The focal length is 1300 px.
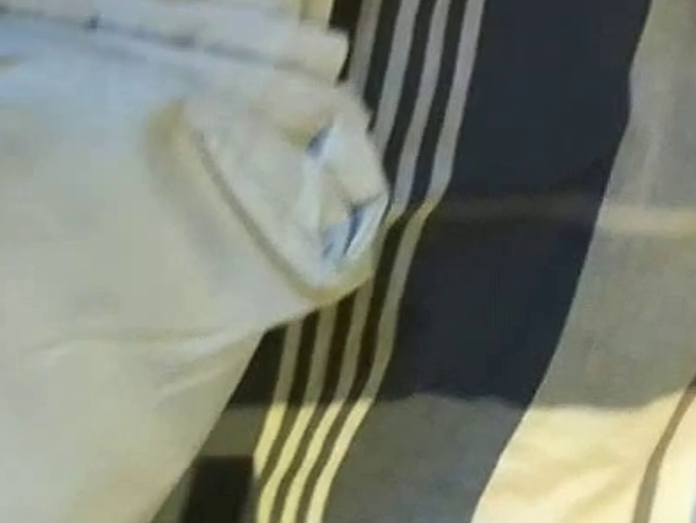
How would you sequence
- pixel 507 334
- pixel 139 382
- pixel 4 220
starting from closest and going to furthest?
pixel 4 220 → pixel 139 382 → pixel 507 334

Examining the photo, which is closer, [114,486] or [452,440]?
[114,486]

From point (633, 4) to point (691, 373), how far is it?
152 mm

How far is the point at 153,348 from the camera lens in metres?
0.342

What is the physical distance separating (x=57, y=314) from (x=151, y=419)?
0.040 meters

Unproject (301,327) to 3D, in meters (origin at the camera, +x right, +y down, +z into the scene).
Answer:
(-0.015, 0.022, 0.424)

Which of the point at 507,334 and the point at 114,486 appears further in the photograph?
the point at 507,334

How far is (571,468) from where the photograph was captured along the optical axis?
49.6cm

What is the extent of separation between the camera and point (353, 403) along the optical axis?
44.9 centimetres

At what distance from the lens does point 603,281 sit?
0.453 metres

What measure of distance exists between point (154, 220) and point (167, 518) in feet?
0.325

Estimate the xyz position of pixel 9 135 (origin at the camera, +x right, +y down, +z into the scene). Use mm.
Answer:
(-80, -29, 311)

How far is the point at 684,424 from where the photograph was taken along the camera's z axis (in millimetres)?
502

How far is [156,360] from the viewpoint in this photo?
0.344 m

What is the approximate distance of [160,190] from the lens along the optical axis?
329 millimetres

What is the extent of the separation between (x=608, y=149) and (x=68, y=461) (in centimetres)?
20.1

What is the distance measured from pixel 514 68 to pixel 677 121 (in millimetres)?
67

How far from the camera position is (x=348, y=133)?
352 millimetres

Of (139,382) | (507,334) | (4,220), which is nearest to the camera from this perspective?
(4,220)

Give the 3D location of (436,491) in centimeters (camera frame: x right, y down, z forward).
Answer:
(3.4, 8.7, 48.7)

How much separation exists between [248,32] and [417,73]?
0.064 m

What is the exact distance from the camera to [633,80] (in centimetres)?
42.0
